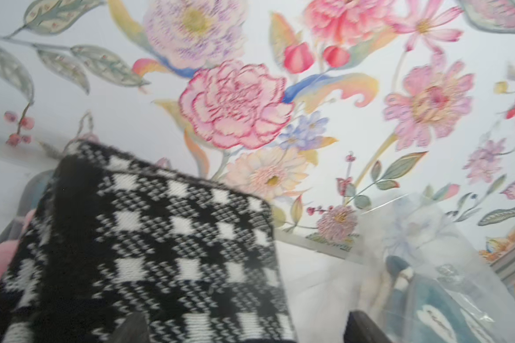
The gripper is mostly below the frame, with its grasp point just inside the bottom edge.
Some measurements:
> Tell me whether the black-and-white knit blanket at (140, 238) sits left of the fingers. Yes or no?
yes
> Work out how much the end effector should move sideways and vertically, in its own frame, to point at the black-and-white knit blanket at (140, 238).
left by 7.9 cm, then down by 5.4 cm
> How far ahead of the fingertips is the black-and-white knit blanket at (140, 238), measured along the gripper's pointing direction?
10.7 cm
